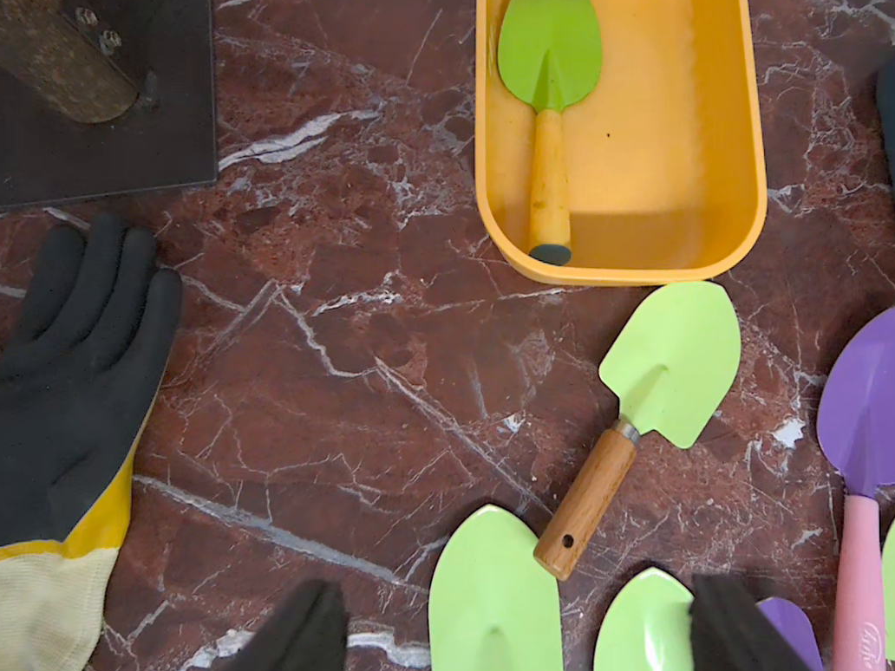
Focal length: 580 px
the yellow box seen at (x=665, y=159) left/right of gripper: Right
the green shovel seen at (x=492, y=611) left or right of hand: Left
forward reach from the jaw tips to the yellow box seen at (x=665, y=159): 33 cm
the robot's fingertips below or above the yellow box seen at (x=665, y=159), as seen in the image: Below
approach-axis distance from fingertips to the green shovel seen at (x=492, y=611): 15 cm
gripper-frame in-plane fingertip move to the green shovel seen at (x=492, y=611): 1 cm left; 22 cm down
